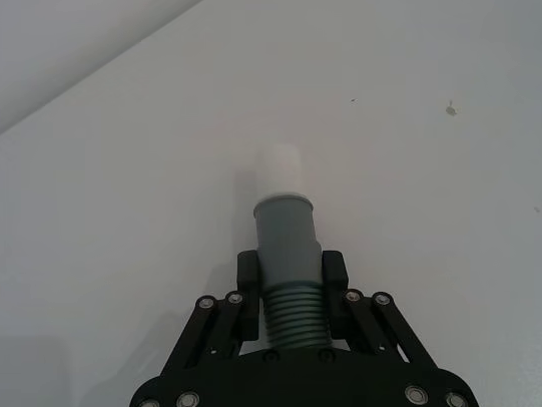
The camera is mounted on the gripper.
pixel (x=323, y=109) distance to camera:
20.3 cm
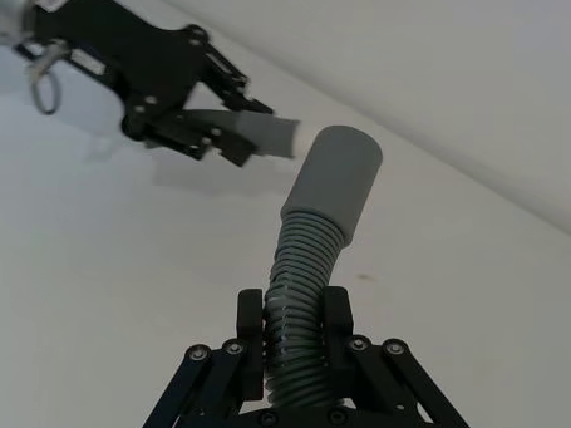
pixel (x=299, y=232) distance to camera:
17.3 cm
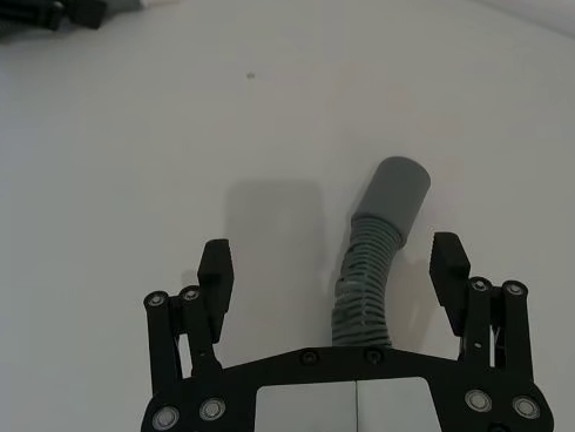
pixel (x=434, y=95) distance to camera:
25.5 cm
